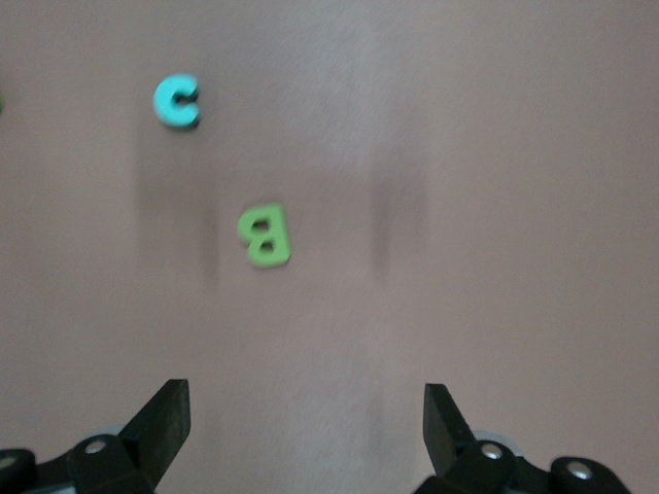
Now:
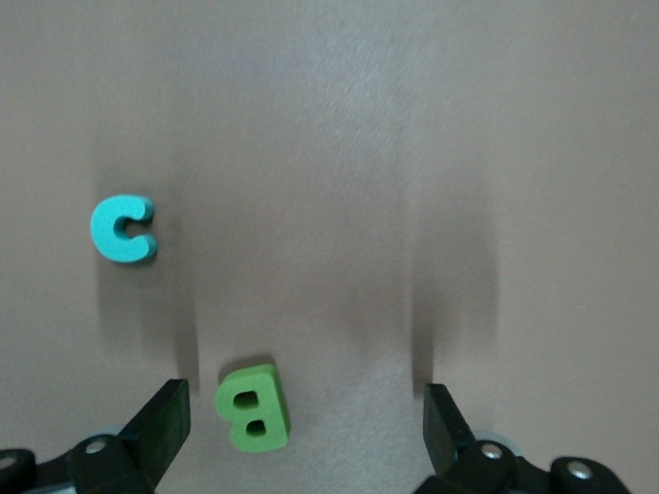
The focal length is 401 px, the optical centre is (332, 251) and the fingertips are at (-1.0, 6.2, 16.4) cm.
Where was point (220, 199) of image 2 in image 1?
[248, 82]
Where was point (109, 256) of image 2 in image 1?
[165, 121]
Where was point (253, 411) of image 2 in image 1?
[266, 234]
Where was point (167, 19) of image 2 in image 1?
out of view
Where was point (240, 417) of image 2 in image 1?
[255, 239]
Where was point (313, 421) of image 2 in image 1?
[308, 248]
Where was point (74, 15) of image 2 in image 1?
out of view
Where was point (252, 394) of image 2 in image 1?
[265, 224]
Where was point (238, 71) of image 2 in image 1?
out of view
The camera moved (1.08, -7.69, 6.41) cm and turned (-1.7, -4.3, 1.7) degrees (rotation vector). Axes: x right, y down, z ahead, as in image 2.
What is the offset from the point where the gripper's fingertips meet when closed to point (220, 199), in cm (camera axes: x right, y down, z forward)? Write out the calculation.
In image 1: (248, 82)
Lens distortion: small
Without the rotation = (248, 82) rotated by (1.7, 4.3, -1.7) degrees = (273, 72)
Disparity in y = 72 − 199 = -127 px
Pixels from centre = 72 − 251 = -179 px
Depth = (focal length × move down − pixels from centre × move ahead) ÷ disparity = (401 × (-7.69) − (-179) × 6.41) ÷ (-127) = (-3083.69 − (-1147.39)) ÷ (-127) = -1936.3 ÷ (-127) = 15.2 cm
Right of the camera = (x − centre x) × depth ÷ focal length = (220 − 332) × 15.2 ÷ 401 = -4.2 cm
Down from the camera = (y − centre y) × depth ÷ focal length = (199 − 251) × 15.2 ÷ 401 = -2.0 cm
Offset = (right, down, depth) − fingertips = (-4.2, -2.0, 15.2) − (-1.0, 6.2, 16.4) = (-3.2, -8.2, -1.2) cm
Between the fingers? no
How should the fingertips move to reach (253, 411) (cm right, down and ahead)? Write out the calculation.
In image 1: (266, 234)
Lens distortion: small
Without the rotation = (266, 234) rotated by (1.7, 4.3, -1.7) degrees = (296, 224)
Disparity in y = 224 − 411 = -187 px
Pixels from centre = 224 − 251 = -27 px
Depth = (focal length × move down − pixels from centre × move ahead) ÷ disparity = (401 × (-7.69) − (-27) × 6.41) ÷ (-187) = (-3083.69 − (-173.07)) ÷ (-187) = -2910.62 ÷ (-187) = 15.6 cm
Right of the camera = (x − centre x) × depth ÷ focal length = (253 − 332) × 15.6 ÷ 401 = -3.1 cm
Down from the camera = (y − centre y) × depth ÷ focal length = (411 − 251) × 15.6 ÷ 401 = 6.2 cm
Offset = (right, down, depth) − fingertips = (-3.1, 6.2, 15.6) − (-1.0, 6.2, 16.4) = (-2.1, 0.0, -0.8) cm
Between the fingers? maybe
